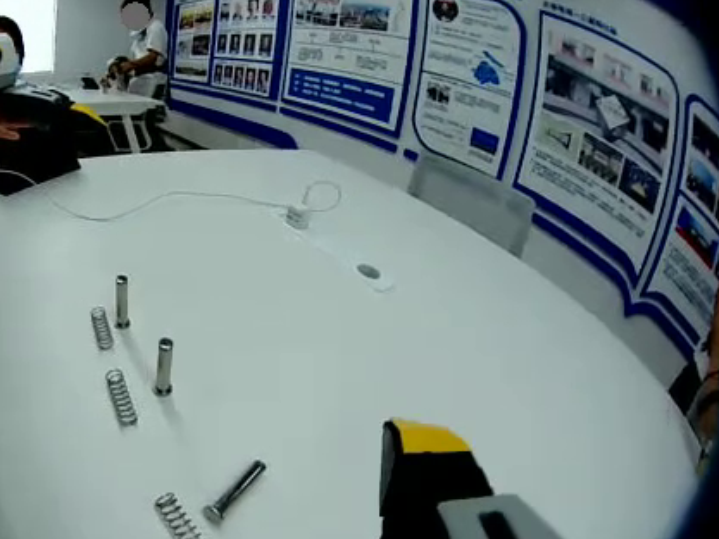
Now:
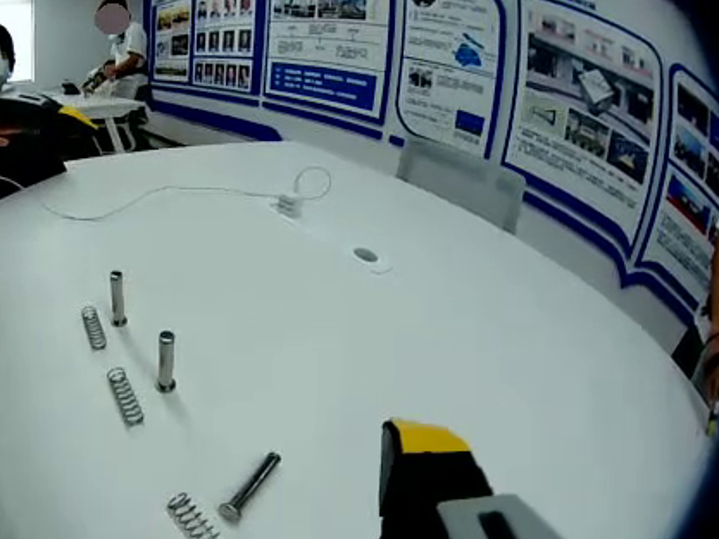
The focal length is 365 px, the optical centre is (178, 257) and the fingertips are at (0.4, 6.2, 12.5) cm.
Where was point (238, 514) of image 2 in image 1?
[221, 517]
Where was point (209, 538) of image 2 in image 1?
[192, 537]
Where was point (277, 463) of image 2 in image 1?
[262, 471]
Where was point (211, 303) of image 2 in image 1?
[212, 311]
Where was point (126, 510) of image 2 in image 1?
[117, 509]
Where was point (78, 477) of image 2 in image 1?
[73, 473]
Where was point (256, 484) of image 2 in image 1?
[240, 490]
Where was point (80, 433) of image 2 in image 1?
[77, 430]
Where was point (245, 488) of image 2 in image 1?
[230, 492]
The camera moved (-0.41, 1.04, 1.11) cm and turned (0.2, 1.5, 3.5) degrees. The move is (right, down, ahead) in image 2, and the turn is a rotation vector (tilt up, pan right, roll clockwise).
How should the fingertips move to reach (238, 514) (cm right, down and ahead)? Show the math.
Match in image 1: (221, 517)
Lens distortion: noticeable, but triangulation still works here
Without the rotation = (221, 517) rotated by (-0.2, -1.5, -3.5) degrees = (227, 515)
Shift in x = 227 − 238 = -11 px
Pixels from centre = 227 − 178 = 49 px
Depth = (focal length × move right − pixels from centre × move ahead) ÷ shift = (365 × (-0.41) − 49 × 1.11) ÷ (-11) = (-149.65 − 54.39) ÷ (-11) = -204.04 ÷ (-11) = 18.5 cm
Right of the camera ≈ 3.8 cm
Down from the camera ≈ 16.1 cm
From the fingertips = (right, down, depth) − fingertips = (3.8, 16.1, 18.5) − (0.4, 6.2, 12.5) = (3.4, 9.9, 6.0) cm
Between the fingers? no
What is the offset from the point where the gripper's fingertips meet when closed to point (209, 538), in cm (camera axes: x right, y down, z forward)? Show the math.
Match in image 1: (192, 537)
Lens distortion: too large to triangulate
Depth by eye ≈ 17.5 cm
Right of the camera ≈ 1.9 cm
Down from the camera ≈ 17.3 cm
From the fingertips = (right, down, depth) − fingertips = (1.9, 17.3, 17.5) − (0.4, 6.2, 12.5) = (1.5, 11.1, 5.0) cm
Between the fingers? no
